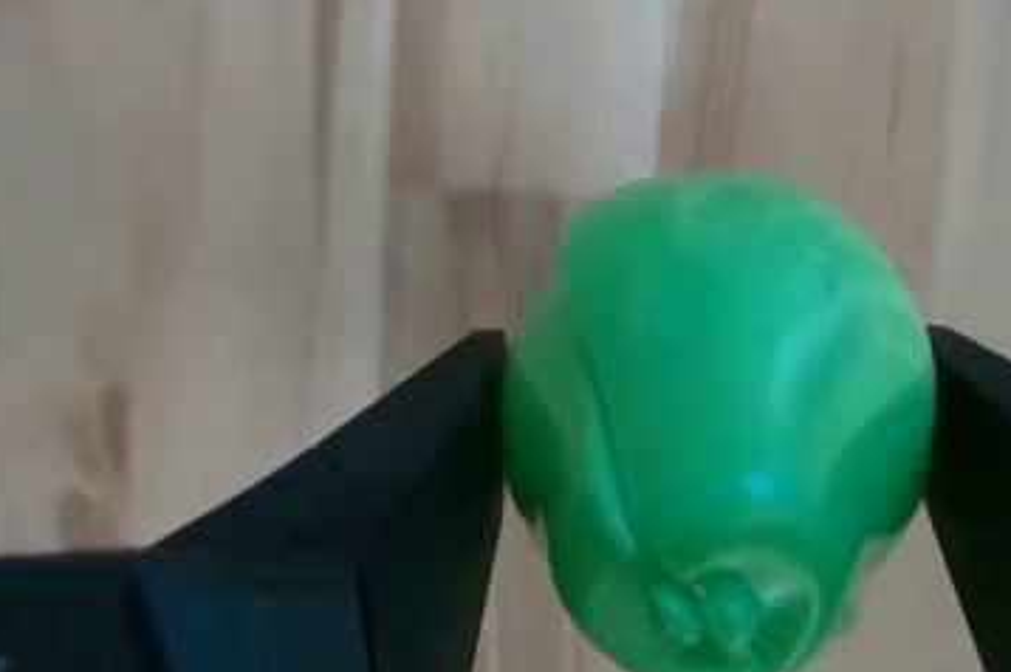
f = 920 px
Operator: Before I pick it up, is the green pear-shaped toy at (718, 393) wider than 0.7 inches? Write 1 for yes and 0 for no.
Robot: 1
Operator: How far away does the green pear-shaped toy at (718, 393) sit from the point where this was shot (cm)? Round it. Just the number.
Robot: 8
